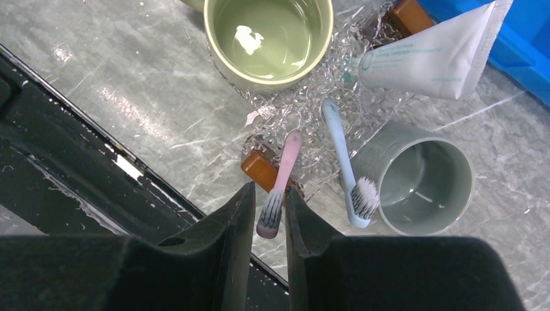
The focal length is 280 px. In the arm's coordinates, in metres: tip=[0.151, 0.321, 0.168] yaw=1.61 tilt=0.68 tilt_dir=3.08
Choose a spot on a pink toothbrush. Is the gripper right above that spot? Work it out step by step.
Pink toothbrush: pixel (272, 210)
Spot straight below the gripper: (269, 189)
Offset right in the image ≈ 0.001 m
Offset up in the image ≈ -0.005 m
Image right, in the arm's axes = (cos(yaw), sin(yaw)) = (cos(1.61), sin(1.61)) = (-0.039, 0.999)
Image up, in the arm's axes = (-sin(yaw), cos(yaw)) = (-0.999, -0.039)
Move = offset right * image right + offset up * image up = 0.001 * (-0.039, 0.999) + (-0.005) * (-0.999, -0.039) = (0.005, 0.001) m
Goal = tip + move = (0.151, 0.321) + (0.005, 0.001) = (0.156, 0.322) m
Distance to move = sqrt(0.005^2 + 0.001^2) = 0.005 m
Lined up (within 0.02 m)? 0.005 < 0.02, so yes
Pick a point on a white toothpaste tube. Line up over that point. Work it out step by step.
White toothpaste tube: pixel (430, 65)
Spot straight below the gripper: (269, 189)
Offset right in the image ≈ 0.096 m
Offset up in the image ≈ 0.066 m
Image right, in the arm's axes = (cos(yaw), sin(yaw)) = (cos(1.61), sin(1.61)) = (-0.039, 0.999)
Image up, in the arm's axes = (-sin(yaw), cos(yaw)) = (-0.999, -0.039)
Move = offset right * image right + offset up * image up = 0.096 * (-0.039, 0.999) + 0.066 * (-0.999, -0.039) = (-0.070, 0.093) m
Goal = tip + move = (0.151, 0.321) + (-0.070, 0.093) = (0.081, 0.414) m
Distance to move = sqrt((-0.070)^2 + 0.093^2) = 0.116 m
Lined up to begin with (within 0.02 m)? 0.116 >= 0.02, so no
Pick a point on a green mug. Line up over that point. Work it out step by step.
Green mug: pixel (419, 168)
Spot straight below the gripper: (269, 189)
Offset right in the image ≈ 0.178 m
Offset up in the image ≈ -0.031 m (as if seen from straight overhead; perspective puts the point's pixel above the landing spot)
Image right, in the arm's axes = (cos(yaw), sin(yaw)) = (cos(1.61), sin(1.61)) = (-0.039, 0.999)
Image up, in the arm's axes = (-sin(yaw), cos(yaw)) = (-0.999, -0.039)
Move = offset right * image right + offset up * image up = 0.178 * (-0.039, 0.999) + (-0.031) * (-0.999, -0.039) = (0.024, 0.179) m
Goal = tip + move = (0.151, 0.321) + (0.024, 0.179) = (0.175, 0.500) m
Distance to move = sqrt(0.024^2 + 0.179^2) = 0.181 m
Lined up to begin with (within 0.02 m)? 0.181 >= 0.02, so no
